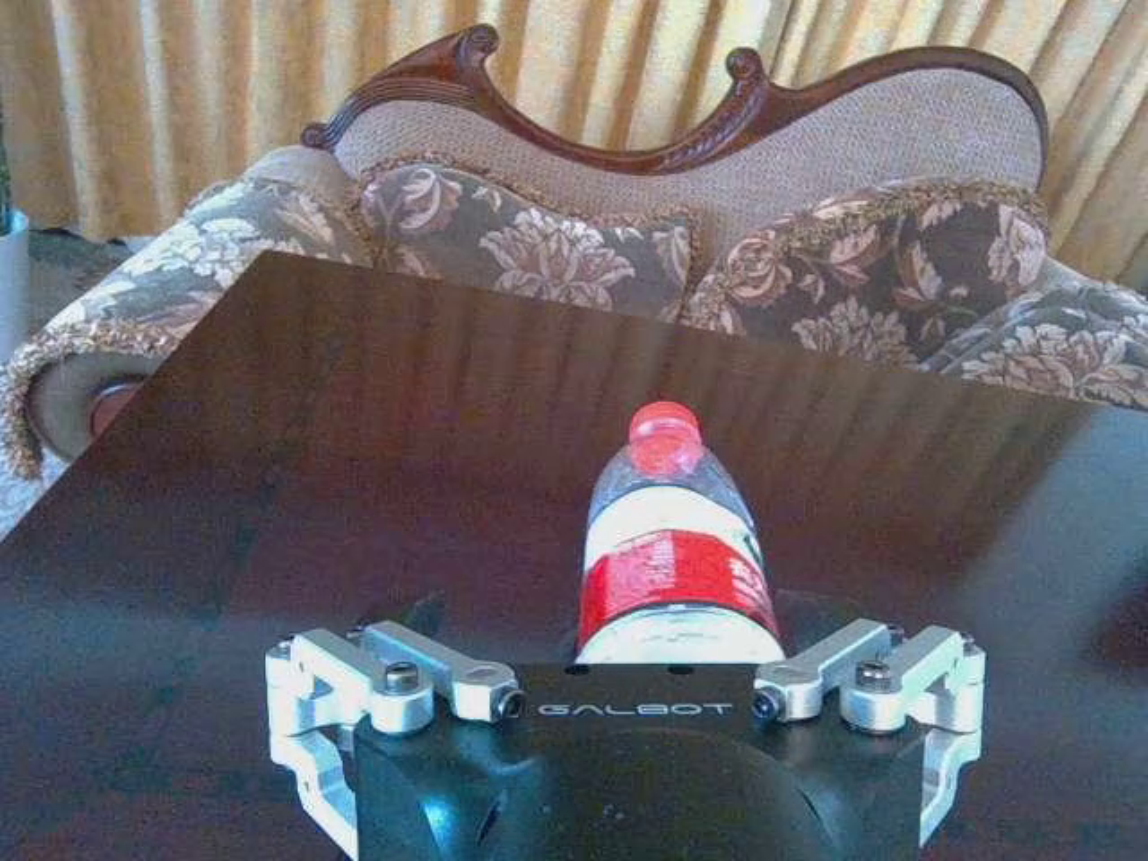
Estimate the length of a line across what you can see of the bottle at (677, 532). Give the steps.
True span ≈ 5.9 cm
Edges: (587, 532), (754, 532)
Apparent span = 754 − 587 = 167 px
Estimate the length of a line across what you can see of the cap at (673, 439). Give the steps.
True span ≈ 3.0 cm
Edges: (630, 439), (700, 439)
Apparent span = 700 − 630 = 70 px
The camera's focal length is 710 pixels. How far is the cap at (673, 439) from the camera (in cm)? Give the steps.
Depth = focal length × true span ÷ apparent span = 710 × 3.0 ÷ 70 = 30.4 cm
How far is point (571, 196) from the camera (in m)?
1.520
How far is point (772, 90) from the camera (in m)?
1.557
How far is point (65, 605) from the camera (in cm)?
23.8
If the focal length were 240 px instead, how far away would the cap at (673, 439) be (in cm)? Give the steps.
Depth = focal length × true span ÷ apparent span = 240 × 3.0 ÷ 70 = 10.3 cm
